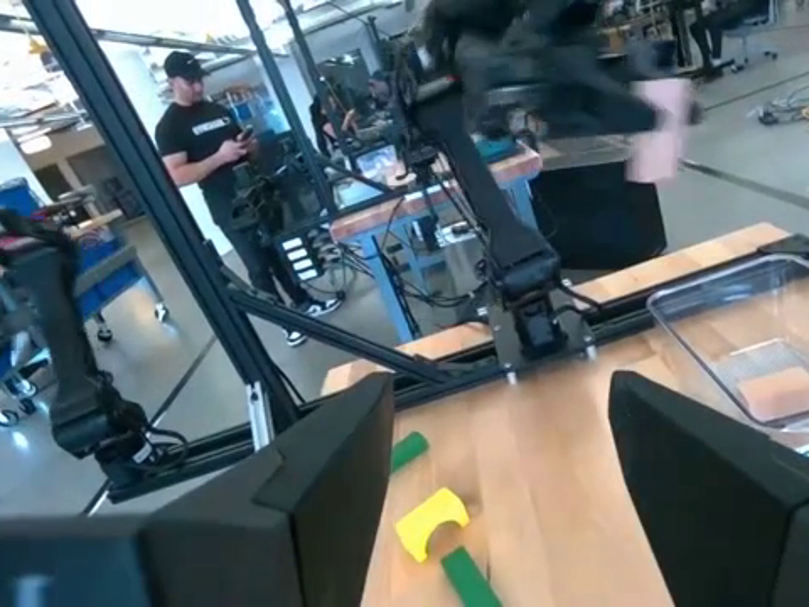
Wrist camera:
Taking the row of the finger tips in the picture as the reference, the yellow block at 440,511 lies below it.
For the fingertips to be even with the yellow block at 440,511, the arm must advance 302 millimeters.
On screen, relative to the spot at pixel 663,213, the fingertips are lower.
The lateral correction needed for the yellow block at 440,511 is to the left.
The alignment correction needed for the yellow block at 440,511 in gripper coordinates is 29 millimeters to the left and 303 millimeters down.
